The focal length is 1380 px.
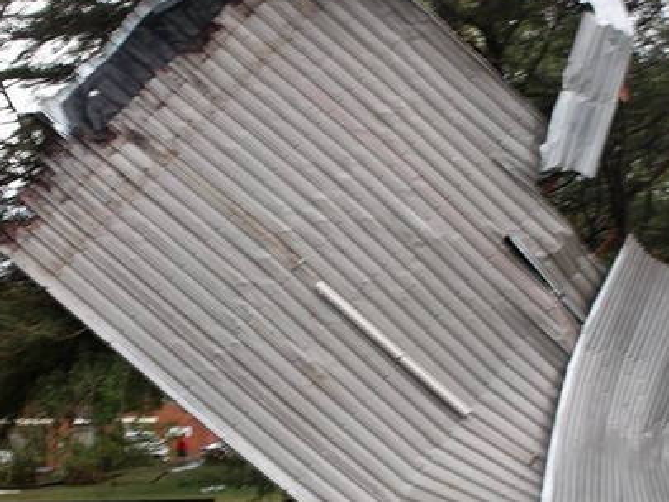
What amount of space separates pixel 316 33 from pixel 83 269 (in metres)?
2.98

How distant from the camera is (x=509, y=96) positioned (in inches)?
500

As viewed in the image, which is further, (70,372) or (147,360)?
(70,372)

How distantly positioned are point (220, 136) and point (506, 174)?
2592mm

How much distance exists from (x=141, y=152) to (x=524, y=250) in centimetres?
343

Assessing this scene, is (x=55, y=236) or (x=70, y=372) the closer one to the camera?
(x=55, y=236)

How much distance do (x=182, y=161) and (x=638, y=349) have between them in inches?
173

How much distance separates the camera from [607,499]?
35.5 ft

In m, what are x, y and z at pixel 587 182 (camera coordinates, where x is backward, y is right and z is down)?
(-14.72, 2.69, -0.73)

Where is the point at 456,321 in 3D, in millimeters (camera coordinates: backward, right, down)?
(-11821, 1048, 602)

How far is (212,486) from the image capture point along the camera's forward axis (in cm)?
2308

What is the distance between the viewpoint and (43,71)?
1503cm

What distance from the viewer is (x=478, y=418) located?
11567 mm

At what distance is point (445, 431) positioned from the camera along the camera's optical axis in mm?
11460

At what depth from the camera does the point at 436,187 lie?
1217 cm

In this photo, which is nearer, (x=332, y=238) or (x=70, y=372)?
(x=332, y=238)

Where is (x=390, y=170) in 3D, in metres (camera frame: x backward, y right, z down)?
(-12.11, 0.49, -0.70)

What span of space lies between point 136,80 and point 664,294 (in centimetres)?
519

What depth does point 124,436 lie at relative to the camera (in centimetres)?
2203

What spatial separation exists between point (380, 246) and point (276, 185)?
3.40 ft

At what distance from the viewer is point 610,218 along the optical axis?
1495 cm
